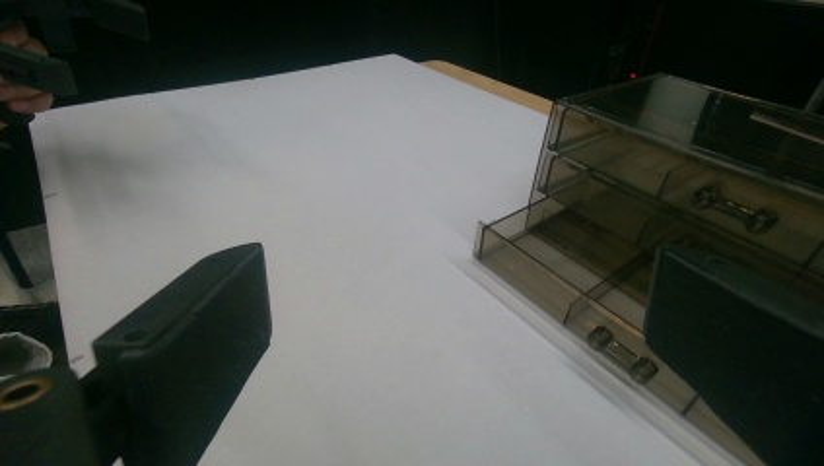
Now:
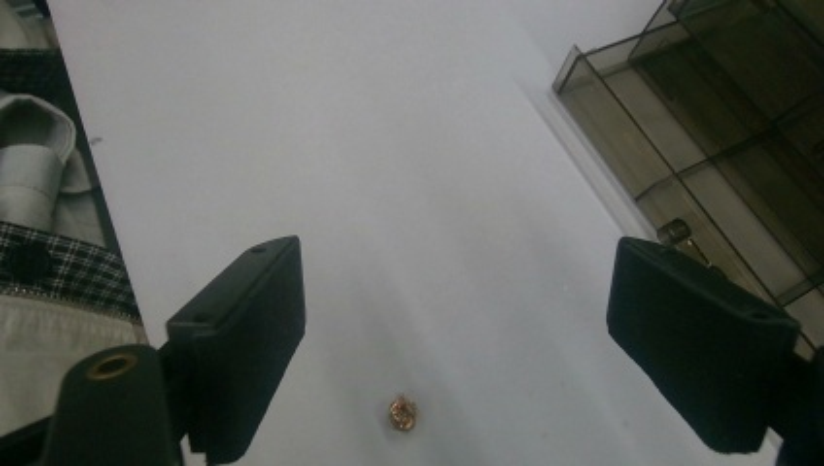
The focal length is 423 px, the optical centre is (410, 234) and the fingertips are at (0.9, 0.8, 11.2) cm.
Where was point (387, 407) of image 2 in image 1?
out of view
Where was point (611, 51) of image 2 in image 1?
[508, 221]
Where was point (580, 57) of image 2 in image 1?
[485, 228]
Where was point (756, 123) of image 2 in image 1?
[630, 250]
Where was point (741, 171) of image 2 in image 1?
[638, 287]
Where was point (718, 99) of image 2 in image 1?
[597, 240]
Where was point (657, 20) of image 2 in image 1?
[534, 197]
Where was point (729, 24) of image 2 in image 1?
[589, 196]
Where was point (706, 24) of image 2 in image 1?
[571, 197]
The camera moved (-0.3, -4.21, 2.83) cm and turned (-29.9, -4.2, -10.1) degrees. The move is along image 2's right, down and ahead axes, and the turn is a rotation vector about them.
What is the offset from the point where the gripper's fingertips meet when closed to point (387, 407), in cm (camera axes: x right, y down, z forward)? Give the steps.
In image 1: out of view, so can't triangulate
Estimated depth ≈ 17.0 cm
Right of the camera = (x - centre x) * depth / focal length = (387 - 410) * 17.0 / 423 = -0.9 cm
Down from the camera = (y - centre y) * depth / focal length = (407 - 234) * 17.0 / 423 = 7.0 cm
From the fingertips = (right, down, depth) - fingertips = (-0.9, 7.0, 17.0) - (0.9, 0.8, 11.2) = (-1.8, 6.2, 5.8) cm
If I closed now, would that point be between the fingertips? no
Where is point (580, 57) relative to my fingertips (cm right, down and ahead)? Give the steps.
In image 1: (485, 228)
Lens distortion: small
Without the rotation = (485, 228) rotated by (29.9, 4.2, 10.1) degrees = (554, 2)
Shift in y = 2 - 57 = -55 px
Pixels from centre = 2 - 234 = -232 px
Depth = (focal length * move down - pixels from centre * move ahead) / shift = (423 * (-4.21) - (-232) * 2.83) / (-55) = (-1780.83 - (-656.56)) / (-55) = -1124.27 / (-55) = 20.4 cm
Right of the camera = (x - centre x) * depth / focal length = (580 - 410) * 20.4 / 423 = 8.2 cm
Down from the camera = (y - centre y) * depth / focal length = (57 - 234) * 20.4 / 423 = -8.5 cm
From the fingertips = (right, down, depth) - fingertips = (8.2, -8.5, 20.4) - (0.9, 0.8, 11.2) = (7.3, -9.3, 9.2) cm
If I closed now, would that point be between the fingertips? no
